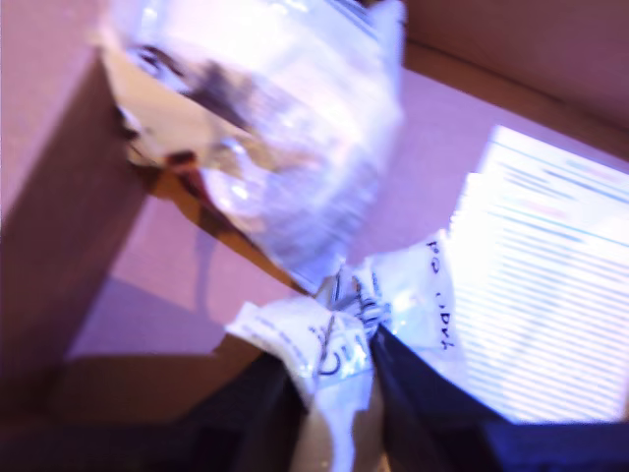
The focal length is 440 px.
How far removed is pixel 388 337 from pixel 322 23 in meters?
0.086

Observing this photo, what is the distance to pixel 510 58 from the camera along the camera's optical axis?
0.173m

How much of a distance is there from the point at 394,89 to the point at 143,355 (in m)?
0.127

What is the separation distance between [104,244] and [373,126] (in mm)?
103

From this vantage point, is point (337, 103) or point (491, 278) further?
point (491, 278)

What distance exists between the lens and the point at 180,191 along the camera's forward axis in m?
0.173

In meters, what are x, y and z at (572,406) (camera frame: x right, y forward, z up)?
(0.093, 0.165, -0.061)

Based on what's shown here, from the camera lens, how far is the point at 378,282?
13.2 centimetres

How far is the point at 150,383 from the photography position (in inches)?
6.43

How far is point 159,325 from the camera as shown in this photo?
16.6 cm

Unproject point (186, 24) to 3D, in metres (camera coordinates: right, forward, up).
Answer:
(-0.035, 0.115, 0.056)

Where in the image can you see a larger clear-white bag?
[266, 158]

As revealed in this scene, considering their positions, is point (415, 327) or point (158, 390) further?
point (158, 390)

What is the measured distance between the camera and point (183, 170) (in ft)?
0.502

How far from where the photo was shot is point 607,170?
0.585 feet

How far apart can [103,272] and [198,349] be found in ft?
0.148

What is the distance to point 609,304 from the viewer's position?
0.171 metres

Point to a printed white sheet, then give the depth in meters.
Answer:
(550, 266), 0.171 meters

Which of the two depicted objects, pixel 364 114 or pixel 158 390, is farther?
pixel 158 390
